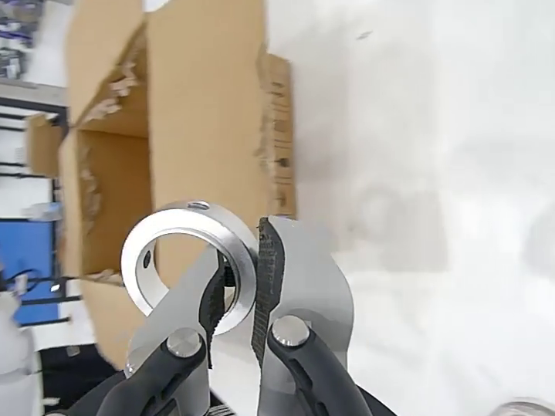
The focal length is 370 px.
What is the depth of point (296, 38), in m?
0.389
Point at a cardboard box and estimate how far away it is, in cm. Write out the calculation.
Location: (42, 136)
Edges: (43, 114), (43, 175)
Size in the image = 175 - 114 = 61 px
Physical size ≈ 22.8 cm
Distance from the camera = focal length * physical size / size in the image = 370 * 22.8 / 61 = 138.3 cm
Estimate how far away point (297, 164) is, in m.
0.396
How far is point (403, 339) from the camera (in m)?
0.300
